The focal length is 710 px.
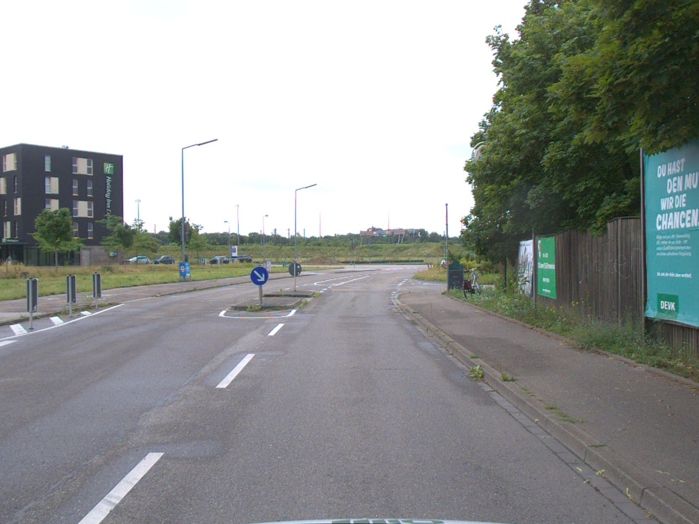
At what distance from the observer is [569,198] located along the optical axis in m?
13.5

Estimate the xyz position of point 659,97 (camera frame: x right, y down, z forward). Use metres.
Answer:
(2.77, -1.40, 6.30)

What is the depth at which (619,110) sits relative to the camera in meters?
6.29

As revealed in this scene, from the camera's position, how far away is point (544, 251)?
18.9 meters

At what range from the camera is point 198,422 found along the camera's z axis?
6.78 meters

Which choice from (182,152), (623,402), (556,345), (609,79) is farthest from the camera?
(182,152)

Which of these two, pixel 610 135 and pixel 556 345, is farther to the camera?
pixel 556 345

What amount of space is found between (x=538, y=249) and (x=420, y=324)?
15.9 feet

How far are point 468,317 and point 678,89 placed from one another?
1126cm

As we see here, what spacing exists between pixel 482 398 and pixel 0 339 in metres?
11.6

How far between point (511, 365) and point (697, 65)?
463 cm

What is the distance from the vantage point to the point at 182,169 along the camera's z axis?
4591 centimetres

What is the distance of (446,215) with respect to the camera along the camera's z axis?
1123 inches

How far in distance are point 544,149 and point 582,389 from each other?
7.30 m

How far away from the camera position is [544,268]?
19237mm

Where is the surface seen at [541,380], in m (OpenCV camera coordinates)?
(2.32, 1.36, 8.52)

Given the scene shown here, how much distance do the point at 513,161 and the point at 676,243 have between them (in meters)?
5.32

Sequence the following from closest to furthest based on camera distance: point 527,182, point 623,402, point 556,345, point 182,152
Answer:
1. point 623,402
2. point 556,345
3. point 527,182
4. point 182,152

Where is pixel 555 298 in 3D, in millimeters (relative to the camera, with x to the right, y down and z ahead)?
(5239, 884, 17890)

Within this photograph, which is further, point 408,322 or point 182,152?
point 182,152

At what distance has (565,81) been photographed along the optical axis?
648 cm

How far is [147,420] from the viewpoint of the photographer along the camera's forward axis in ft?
22.3

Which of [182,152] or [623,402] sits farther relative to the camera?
[182,152]
